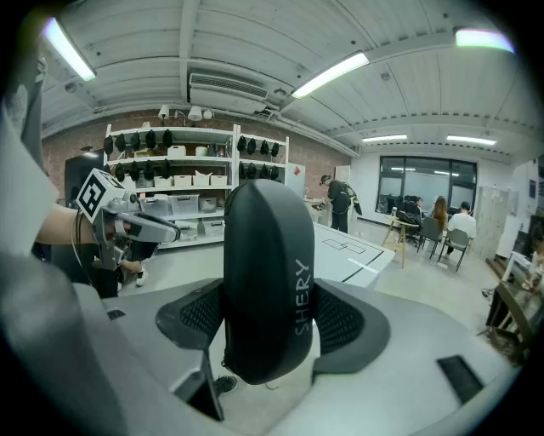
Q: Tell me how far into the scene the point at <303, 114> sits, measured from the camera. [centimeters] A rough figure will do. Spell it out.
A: Two hundred sixty-seven centimetres
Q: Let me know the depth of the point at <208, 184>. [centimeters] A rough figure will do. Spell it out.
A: One hundred eighty-three centimetres
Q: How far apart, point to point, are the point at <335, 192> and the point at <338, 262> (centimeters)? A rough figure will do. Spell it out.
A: Two hundred thirty-seven centimetres
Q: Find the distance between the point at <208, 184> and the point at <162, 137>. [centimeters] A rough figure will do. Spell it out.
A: Ninety-seven centimetres
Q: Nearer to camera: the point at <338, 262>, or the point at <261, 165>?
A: The point at <338, 262>
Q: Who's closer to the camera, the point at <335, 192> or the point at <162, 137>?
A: The point at <162, 137>
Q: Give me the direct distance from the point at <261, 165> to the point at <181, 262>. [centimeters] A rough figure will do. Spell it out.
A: One hundred ninety-four centimetres
